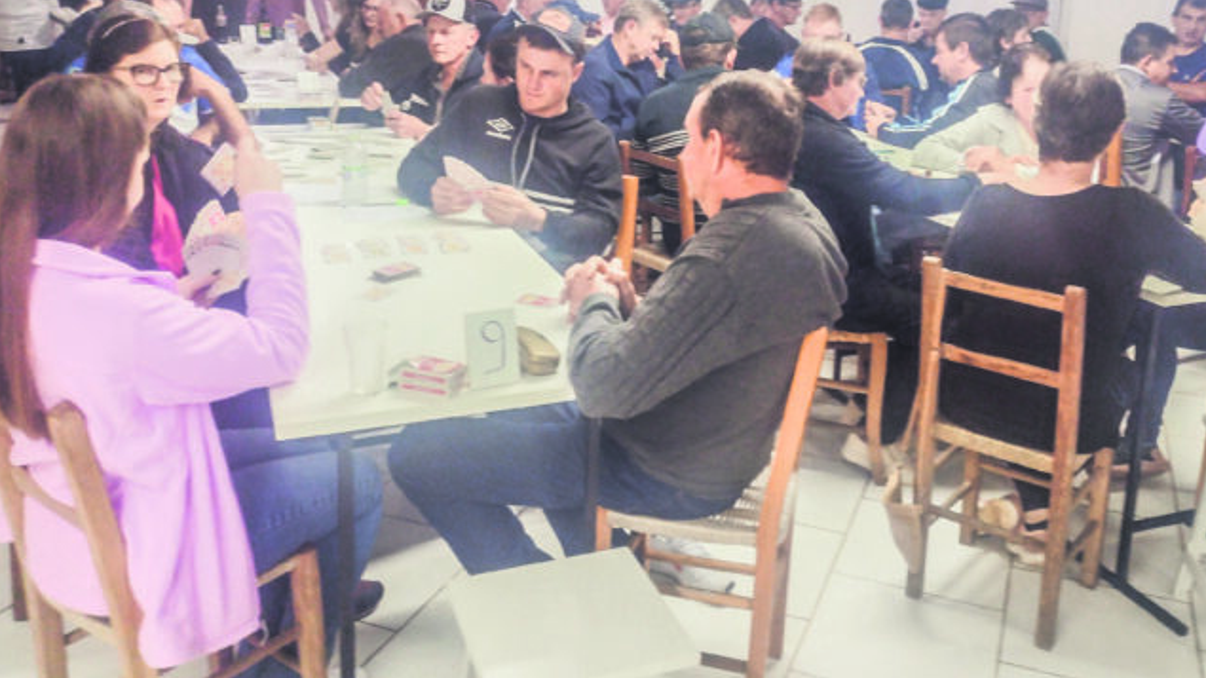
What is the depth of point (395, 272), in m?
2.587
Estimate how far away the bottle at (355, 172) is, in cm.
335.9
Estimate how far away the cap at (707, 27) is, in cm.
400.1
